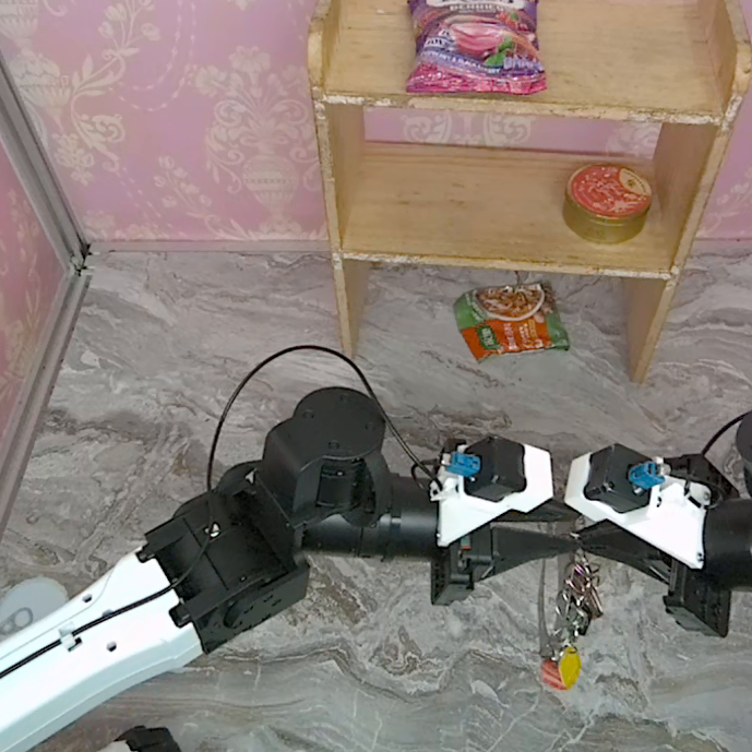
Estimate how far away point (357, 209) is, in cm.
98.9
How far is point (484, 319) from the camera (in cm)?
113.3
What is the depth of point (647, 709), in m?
0.814
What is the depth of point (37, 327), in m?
1.188
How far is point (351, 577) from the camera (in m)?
0.905
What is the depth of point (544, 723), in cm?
80.6
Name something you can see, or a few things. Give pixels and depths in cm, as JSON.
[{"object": "green orange snack packet", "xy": [498, 318], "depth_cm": 112.7}, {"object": "wooden two-tier shelf", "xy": [679, 68], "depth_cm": 79.6}, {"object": "pink snack packet", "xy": [462, 45], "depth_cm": 76.9}, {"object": "round red gold tin", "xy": [606, 204], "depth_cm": 93.0}]
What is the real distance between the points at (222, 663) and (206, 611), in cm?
43.0
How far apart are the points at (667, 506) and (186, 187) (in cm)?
92.9
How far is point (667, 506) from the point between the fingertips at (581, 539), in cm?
12.8
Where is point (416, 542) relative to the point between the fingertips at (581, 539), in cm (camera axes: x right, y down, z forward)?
-11.9, -1.2, -5.3
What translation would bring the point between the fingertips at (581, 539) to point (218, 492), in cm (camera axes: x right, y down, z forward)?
-25.0, -4.5, -5.3
